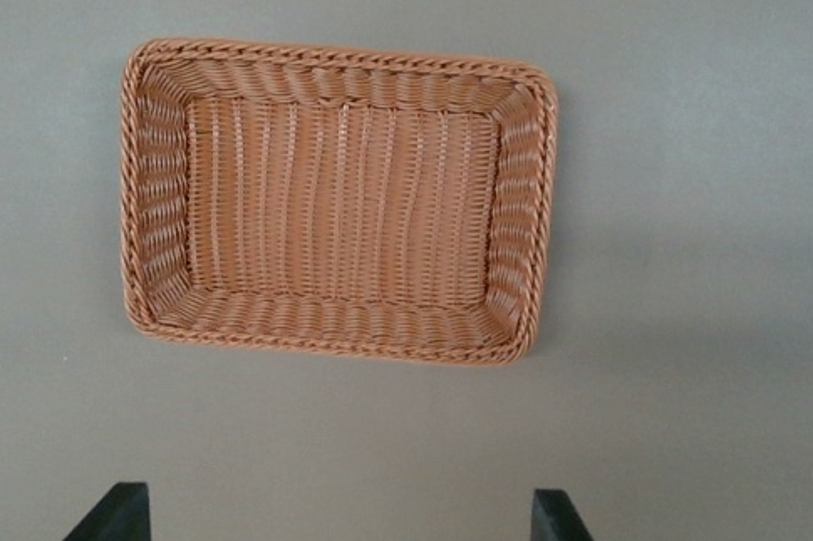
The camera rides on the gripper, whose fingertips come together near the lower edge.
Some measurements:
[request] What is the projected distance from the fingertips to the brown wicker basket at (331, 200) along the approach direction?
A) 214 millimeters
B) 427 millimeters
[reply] B
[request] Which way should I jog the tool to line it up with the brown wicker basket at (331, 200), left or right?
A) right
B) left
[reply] B
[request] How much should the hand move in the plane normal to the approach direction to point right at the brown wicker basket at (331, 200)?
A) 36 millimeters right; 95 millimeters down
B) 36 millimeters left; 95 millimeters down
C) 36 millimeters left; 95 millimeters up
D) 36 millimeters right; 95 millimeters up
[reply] C
